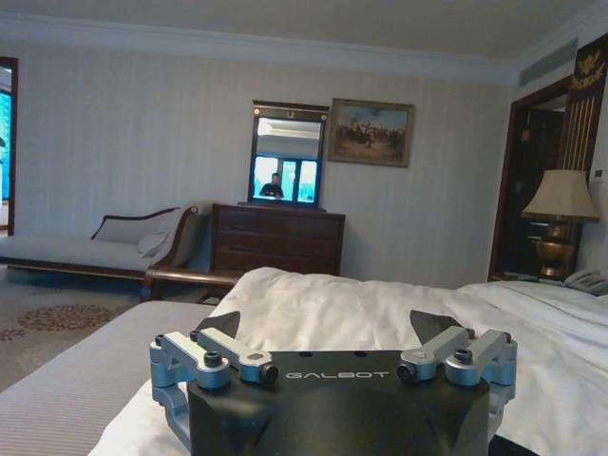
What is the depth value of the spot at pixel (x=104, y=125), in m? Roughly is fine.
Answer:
Around 3.5 m.
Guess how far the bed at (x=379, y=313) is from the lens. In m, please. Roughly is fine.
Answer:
Around 1.2 m.
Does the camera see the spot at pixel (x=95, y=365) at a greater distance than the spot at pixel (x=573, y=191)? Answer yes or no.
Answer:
No.
